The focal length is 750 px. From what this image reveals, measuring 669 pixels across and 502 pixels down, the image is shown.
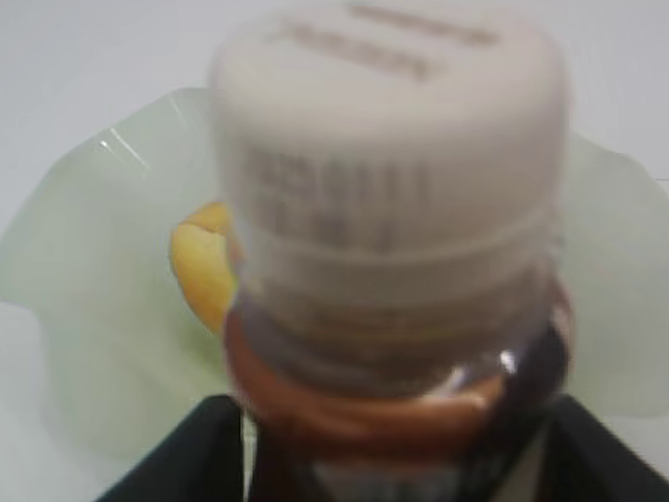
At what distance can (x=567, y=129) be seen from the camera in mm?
411

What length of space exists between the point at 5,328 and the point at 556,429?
0.239 meters

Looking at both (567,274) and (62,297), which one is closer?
(62,297)

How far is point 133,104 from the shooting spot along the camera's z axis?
1.432 feet

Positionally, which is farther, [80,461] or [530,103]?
[530,103]

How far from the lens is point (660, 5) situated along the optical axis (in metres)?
0.590

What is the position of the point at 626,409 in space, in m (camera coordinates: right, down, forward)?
(0.100, 0.054, 0.254)

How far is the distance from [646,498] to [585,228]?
0.696 ft

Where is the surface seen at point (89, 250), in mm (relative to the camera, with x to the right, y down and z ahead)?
(-80, 0, 253)

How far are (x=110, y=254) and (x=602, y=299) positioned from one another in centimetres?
17.2

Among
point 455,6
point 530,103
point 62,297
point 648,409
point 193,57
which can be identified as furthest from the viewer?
point 455,6

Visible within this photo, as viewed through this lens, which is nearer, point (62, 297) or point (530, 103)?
point (62, 297)

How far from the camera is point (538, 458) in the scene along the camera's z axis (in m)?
0.107

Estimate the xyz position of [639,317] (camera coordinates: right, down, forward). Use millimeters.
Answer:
(121, 26, 294)

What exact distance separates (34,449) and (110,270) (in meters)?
0.060

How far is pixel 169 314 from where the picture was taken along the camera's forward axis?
26.1 centimetres

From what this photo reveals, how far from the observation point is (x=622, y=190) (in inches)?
11.09

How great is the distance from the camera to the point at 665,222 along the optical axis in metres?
0.264

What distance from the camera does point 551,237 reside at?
0.961 feet

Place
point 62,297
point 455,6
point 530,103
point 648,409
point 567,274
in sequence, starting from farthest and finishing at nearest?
point 455,6, point 530,103, point 567,274, point 648,409, point 62,297

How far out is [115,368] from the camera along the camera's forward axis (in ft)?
0.726

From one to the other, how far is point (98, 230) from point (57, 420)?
64mm

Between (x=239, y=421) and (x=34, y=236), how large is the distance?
0.152 meters
